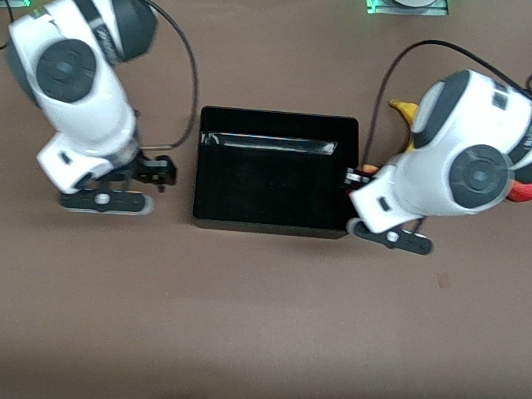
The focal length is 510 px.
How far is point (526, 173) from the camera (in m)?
0.613
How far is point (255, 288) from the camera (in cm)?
104.0
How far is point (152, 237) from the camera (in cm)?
107.3
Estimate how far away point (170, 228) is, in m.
1.079
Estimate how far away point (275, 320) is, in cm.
101.9
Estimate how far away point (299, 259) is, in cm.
106.1
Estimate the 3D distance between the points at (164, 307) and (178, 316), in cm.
3.4
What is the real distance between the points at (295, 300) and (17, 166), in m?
0.655
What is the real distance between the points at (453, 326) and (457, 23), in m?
0.715
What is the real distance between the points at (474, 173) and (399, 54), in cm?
74.5
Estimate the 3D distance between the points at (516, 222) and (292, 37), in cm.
63.8
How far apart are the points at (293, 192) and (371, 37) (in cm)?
44.1
